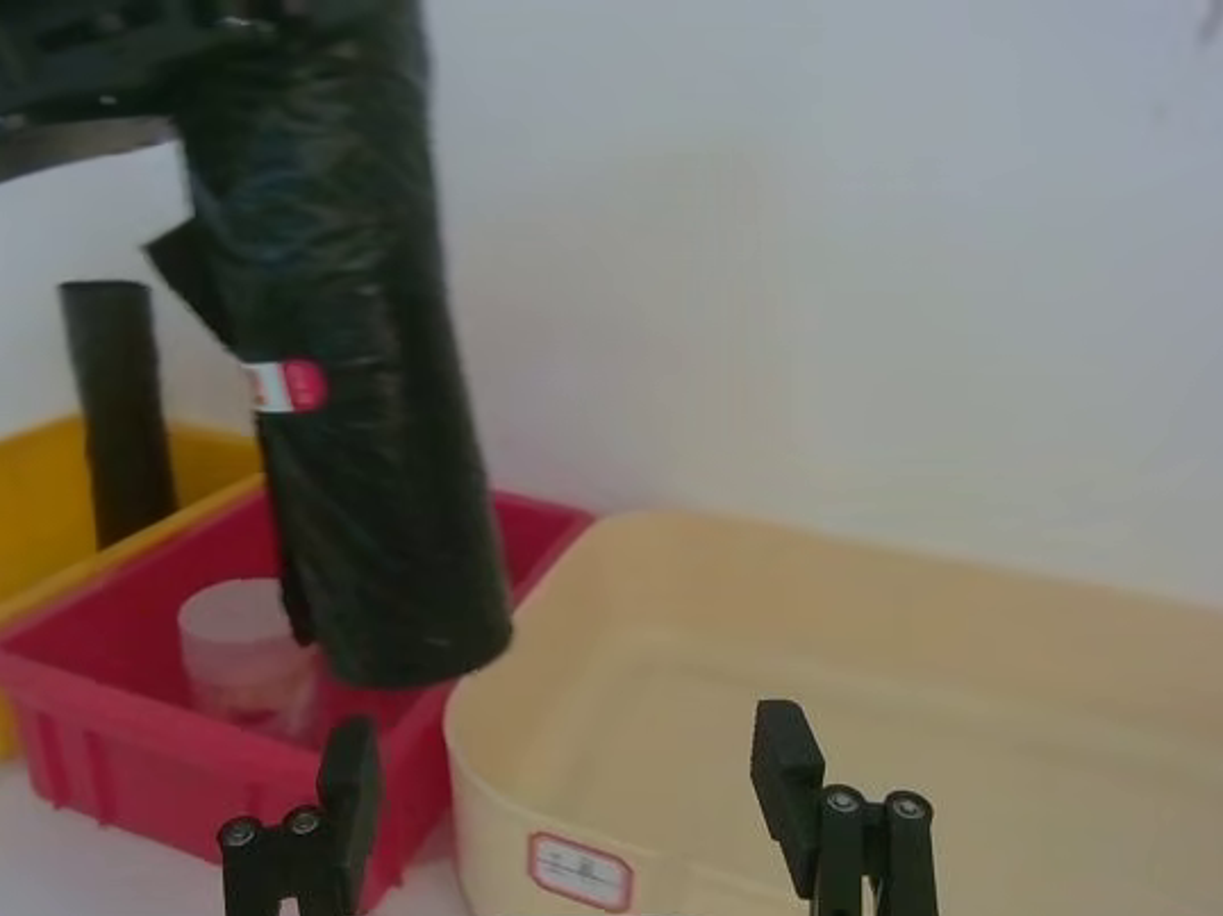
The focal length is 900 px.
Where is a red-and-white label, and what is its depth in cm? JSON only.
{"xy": [569, 869], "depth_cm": 26.0}
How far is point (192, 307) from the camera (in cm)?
18.9
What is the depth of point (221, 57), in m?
0.148
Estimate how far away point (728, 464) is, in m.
0.459
